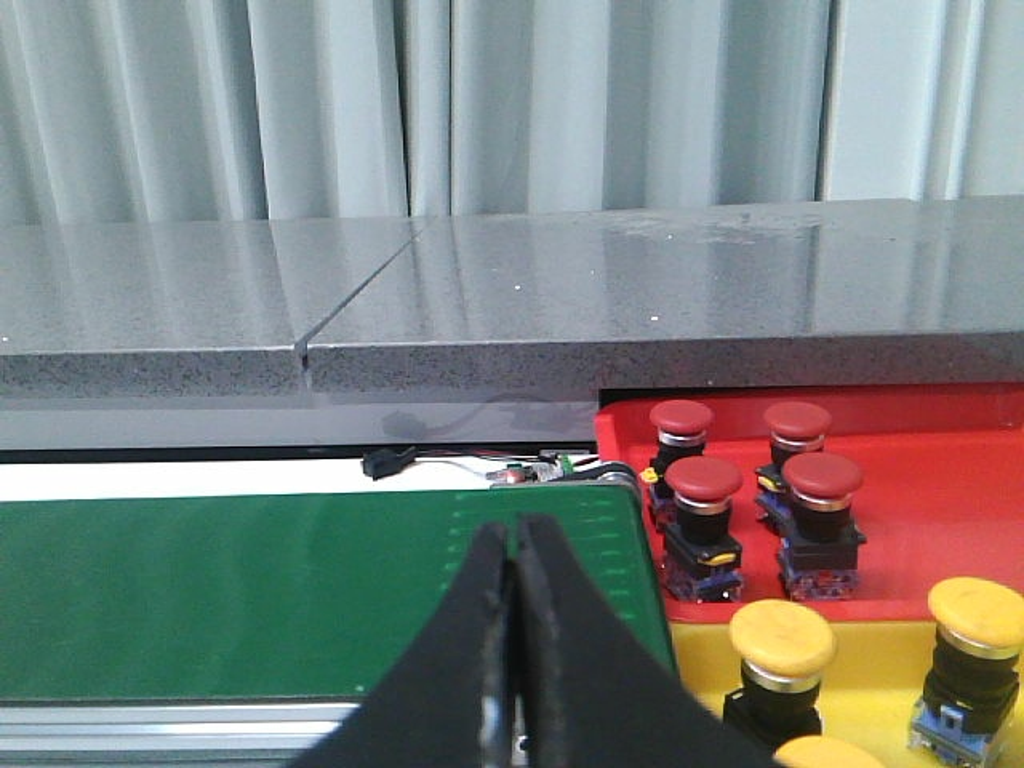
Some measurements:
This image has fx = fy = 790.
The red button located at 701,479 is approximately 1.5 in in width.
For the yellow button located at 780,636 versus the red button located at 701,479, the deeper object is the red button.
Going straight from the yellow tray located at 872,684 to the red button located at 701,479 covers 4.6 in.
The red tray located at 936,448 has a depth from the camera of 22.2 in.
